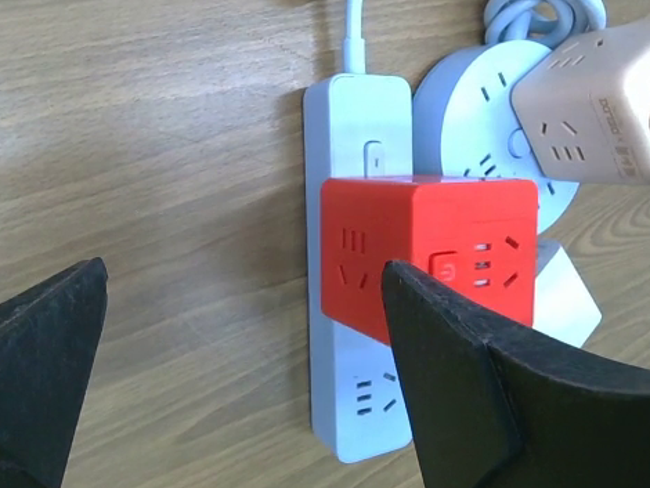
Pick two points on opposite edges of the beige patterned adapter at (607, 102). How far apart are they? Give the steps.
Actual size ~ 7.0 cm
Opposite edges: (607, 28), (607, 183)
Apparent size = 183 - 28 = 155 px
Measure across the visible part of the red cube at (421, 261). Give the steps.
Actual size ~ 7.9 cm
Opposite edges: (321, 261), (534, 261)
Apparent size = 534 - 321 = 213 px
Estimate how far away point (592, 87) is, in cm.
21.9
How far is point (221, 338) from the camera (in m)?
0.245
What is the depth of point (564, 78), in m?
0.233
